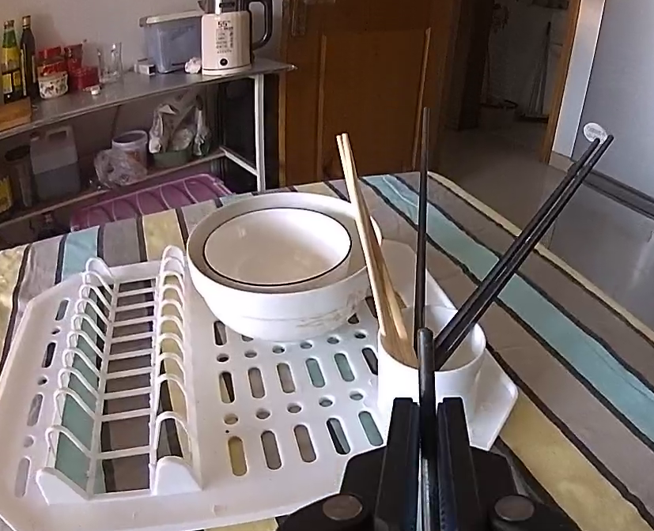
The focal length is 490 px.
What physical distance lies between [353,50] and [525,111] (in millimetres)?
2541

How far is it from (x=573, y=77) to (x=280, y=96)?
1.985 meters

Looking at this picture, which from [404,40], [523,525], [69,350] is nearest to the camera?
[523,525]

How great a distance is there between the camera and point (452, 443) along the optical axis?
9.2cm

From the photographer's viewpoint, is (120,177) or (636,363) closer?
(636,363)

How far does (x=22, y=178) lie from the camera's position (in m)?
1.310

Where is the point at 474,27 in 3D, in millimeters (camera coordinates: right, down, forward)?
(937, -1662, 2959)

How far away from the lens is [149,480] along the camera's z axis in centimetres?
28.0

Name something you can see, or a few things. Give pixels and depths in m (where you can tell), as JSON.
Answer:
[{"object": "kettle", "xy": [227, 33], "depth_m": 1.221}, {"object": "white drying rack", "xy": [121, 404], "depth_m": 0.332}, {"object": "white bowl", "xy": [279, 272]}, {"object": "black chopstick", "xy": [425, 359]}]

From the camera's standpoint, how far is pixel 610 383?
1.126ft

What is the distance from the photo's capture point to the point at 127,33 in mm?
1418

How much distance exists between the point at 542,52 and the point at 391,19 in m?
2.568

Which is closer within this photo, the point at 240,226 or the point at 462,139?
the point at 240,226

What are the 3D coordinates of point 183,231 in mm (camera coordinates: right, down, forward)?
(-169, -39, 549)

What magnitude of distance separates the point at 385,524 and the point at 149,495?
243mm

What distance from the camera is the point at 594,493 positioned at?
0.259 m

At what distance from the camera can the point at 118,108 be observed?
1523mm

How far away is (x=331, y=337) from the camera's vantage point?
397 millimetres
